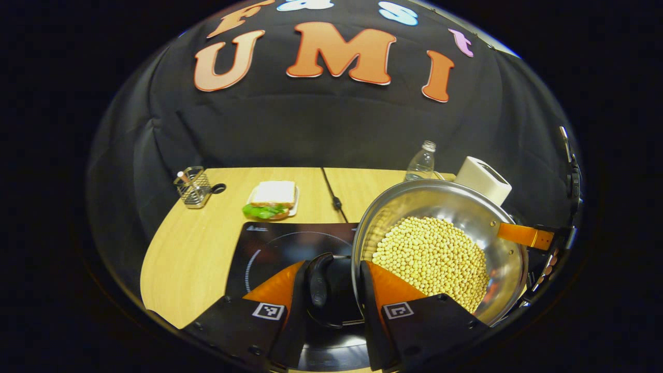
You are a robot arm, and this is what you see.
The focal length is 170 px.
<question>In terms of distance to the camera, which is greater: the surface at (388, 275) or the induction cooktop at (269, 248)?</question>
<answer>induction cooktop at (269, 248)</answer>
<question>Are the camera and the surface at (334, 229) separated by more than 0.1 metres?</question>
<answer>Yep</answer>
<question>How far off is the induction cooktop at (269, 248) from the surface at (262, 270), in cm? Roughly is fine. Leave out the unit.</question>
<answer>5</answer>
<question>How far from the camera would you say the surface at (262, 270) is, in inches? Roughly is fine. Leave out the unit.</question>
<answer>9</answer>
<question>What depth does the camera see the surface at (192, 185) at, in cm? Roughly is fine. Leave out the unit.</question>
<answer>33</answer>
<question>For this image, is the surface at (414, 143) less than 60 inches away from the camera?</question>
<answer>Yep</answer>
